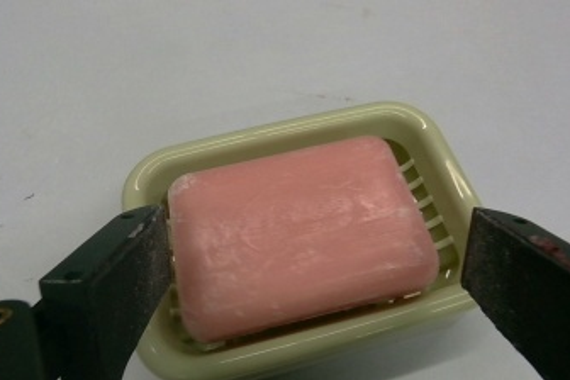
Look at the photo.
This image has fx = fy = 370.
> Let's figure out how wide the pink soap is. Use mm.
52 mm
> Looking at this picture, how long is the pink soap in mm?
76 mm
